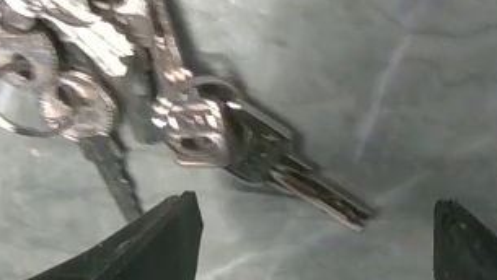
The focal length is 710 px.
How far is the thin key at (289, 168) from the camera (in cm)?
15.8
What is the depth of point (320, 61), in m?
0.142
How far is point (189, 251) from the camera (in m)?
0.141
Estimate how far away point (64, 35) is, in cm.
14.9
